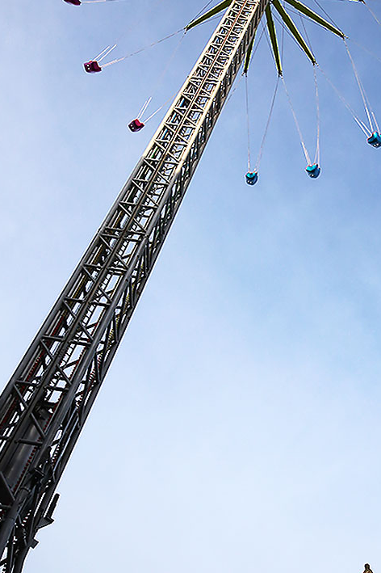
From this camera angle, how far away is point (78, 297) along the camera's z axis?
37.4 feet

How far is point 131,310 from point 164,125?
4.12 meters

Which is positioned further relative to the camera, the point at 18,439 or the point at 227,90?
the point at 227,90

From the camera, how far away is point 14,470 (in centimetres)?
936

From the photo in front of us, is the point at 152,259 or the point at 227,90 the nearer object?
the point at 152,259

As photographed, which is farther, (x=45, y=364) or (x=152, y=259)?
(x=152, y=259)

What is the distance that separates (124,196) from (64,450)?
468 centimetres

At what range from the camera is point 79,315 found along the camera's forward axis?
35.9 ft

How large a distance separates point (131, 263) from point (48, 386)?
2619 millimetres

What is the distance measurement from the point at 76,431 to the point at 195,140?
6.32 meters

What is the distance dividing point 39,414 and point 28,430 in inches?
12.5

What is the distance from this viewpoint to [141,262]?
12295 millimetres

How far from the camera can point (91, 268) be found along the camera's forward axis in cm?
1162

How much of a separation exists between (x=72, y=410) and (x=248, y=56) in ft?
39.2

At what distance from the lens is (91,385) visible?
11.0m

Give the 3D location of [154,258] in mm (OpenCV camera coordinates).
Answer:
(-648, -521, 12789)

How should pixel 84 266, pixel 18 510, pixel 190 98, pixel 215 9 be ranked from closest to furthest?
1. pixel 18 510
2. pixel 84 266
3. pixel 190 98
4. pixel 215 9

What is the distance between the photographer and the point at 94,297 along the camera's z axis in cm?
1126

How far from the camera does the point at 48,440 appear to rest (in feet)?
31.2

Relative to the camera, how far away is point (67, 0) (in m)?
19.2

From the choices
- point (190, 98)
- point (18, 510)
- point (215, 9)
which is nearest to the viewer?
point (18, 510)

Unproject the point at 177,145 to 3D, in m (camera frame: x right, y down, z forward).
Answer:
(-0.26, -2.80, 13.83)

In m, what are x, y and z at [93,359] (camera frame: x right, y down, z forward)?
(-1.44, 1.07, 10.62)
